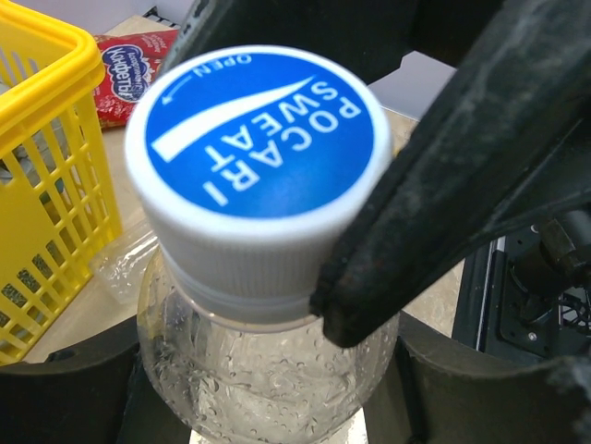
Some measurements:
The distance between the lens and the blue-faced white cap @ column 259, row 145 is 4.8 centimetres.
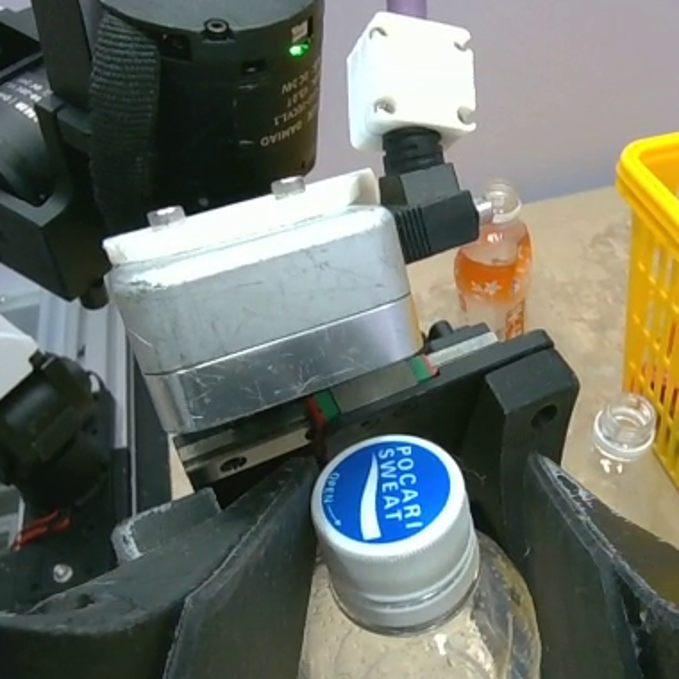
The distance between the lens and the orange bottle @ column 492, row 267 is 48.9 centimetres.
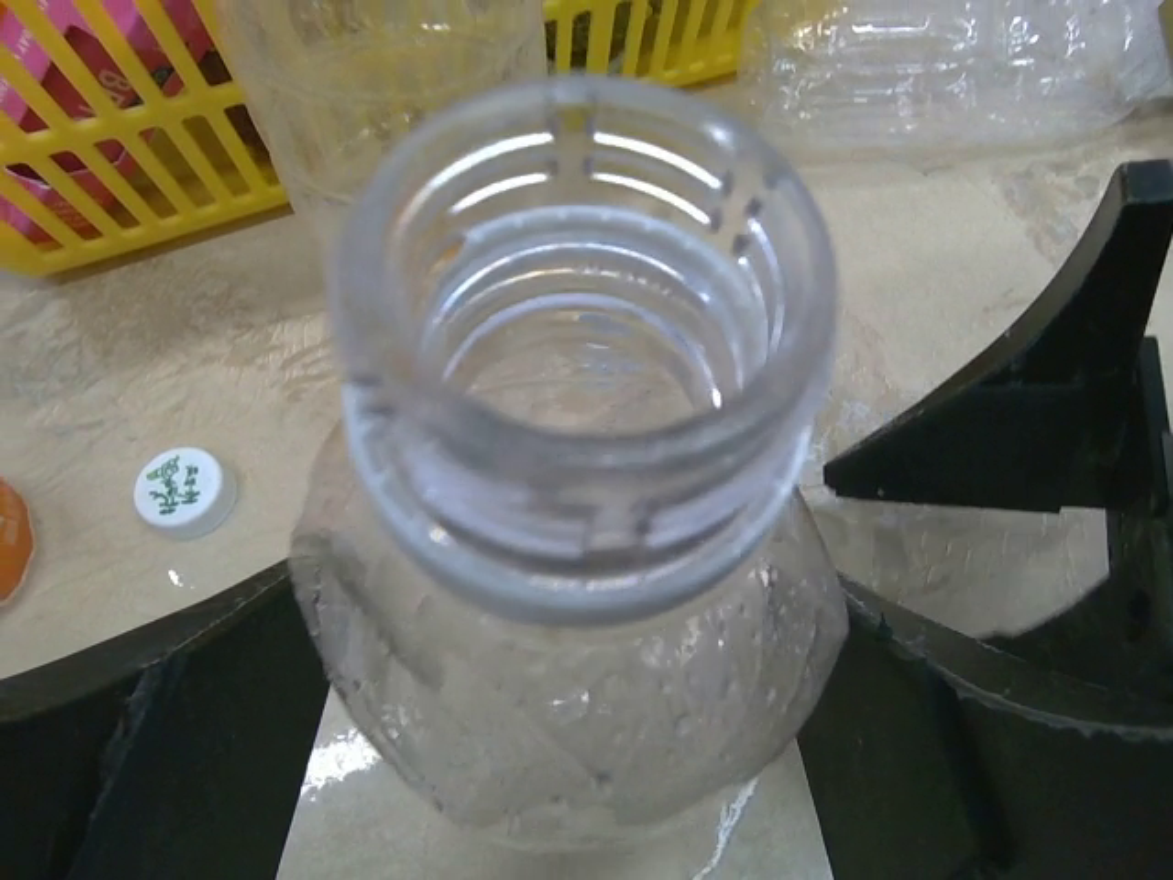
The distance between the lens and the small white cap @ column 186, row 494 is 23.7 centimetres.
